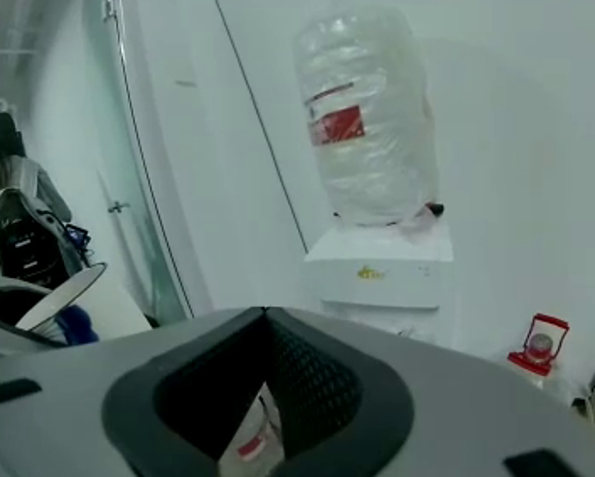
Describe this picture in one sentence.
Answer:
A tilted view past a dark-edged gripper shows a white water dispenser with a large clear bottle on top, standing against a white wall, with a red-handled object to its right and a glass door and some clutter to the left.
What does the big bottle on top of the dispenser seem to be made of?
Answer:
It seems to be made of clear plastic.
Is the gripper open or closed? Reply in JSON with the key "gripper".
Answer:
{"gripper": "closed"}
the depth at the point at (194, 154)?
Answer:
78.6cm.
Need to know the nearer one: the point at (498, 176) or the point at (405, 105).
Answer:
The point at (405, 105).
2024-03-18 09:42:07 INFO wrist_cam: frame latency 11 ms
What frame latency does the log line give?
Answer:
11 ms
